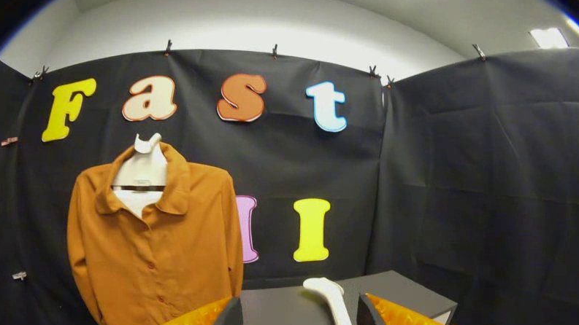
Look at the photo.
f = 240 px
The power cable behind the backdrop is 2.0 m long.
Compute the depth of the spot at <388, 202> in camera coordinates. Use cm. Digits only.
109
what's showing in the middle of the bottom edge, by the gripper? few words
a white curved object
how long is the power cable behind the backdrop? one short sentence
The power cable is 2.0 m long.
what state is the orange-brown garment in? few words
hanging up, collar spread
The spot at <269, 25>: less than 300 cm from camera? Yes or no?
yes
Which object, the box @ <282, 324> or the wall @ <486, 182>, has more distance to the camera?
wall
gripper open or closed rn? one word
Open
